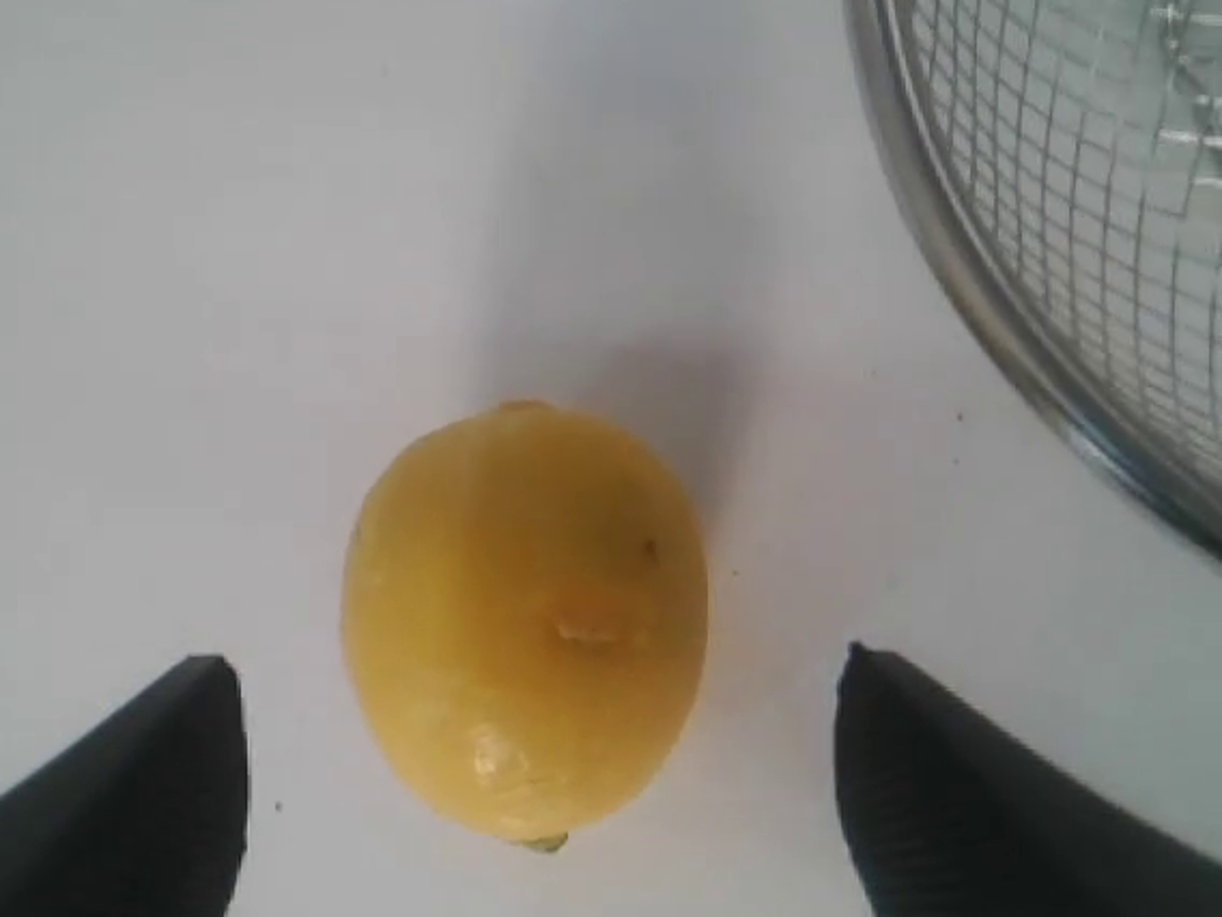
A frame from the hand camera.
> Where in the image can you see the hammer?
I can't find the hammer in this picture.
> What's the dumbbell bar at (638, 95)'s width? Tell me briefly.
I can't find the dumbbell bar in this picture.
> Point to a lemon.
(528, 616)
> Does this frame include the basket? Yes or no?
Yes
